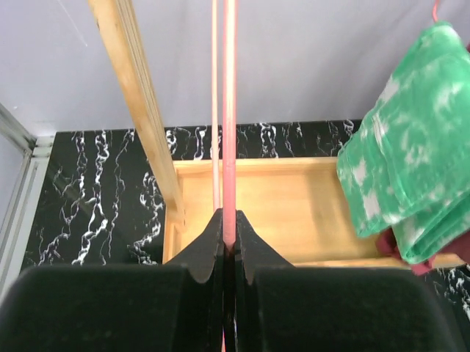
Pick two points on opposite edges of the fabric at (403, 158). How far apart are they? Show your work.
Physical size ~ 29.9 cm
Edge pixels: (403, 59), (403, 258)
Apparent size = 258 - 59 = 199 px
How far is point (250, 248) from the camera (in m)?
0.09
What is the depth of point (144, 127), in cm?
28.9
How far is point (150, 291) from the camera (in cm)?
3.2
